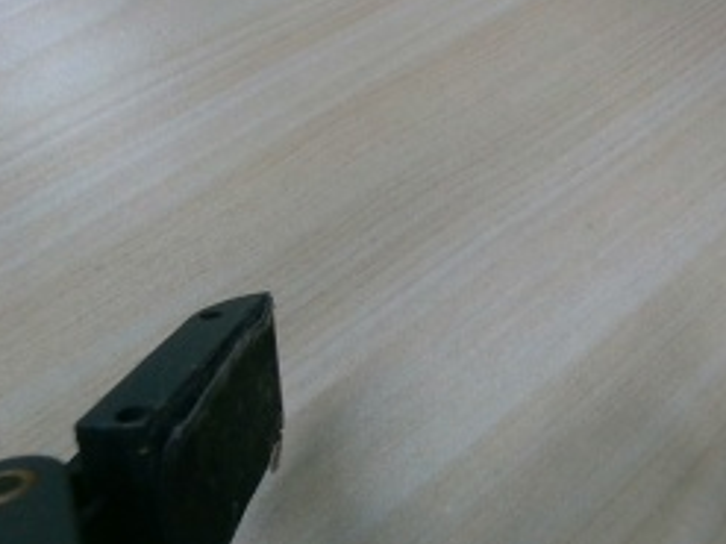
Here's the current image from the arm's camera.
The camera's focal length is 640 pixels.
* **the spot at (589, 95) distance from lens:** 147mm
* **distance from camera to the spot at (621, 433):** 108mm
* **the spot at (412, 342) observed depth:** 122mm
